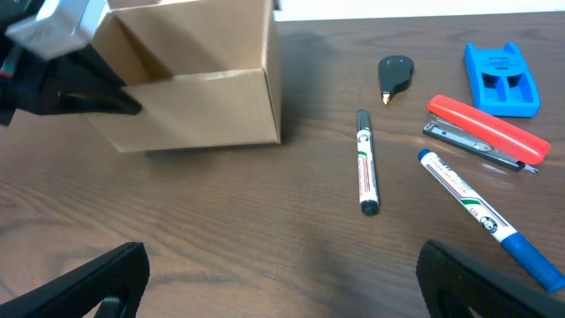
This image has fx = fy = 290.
The blue case at [500, 79] within 0.7 metres of the fingers' ends?
Answer: Yes
What movement along the gripper's own three axes takes its tips to the blue-capped marker at [540, 268] in m?
Answer: 0.172 metres right / 0.074 metres down / 0.070 metres forward
Say whether the black-capped marker at [369, 200] is less than 0.22 metres from the pincer tips.
Answer: Yes
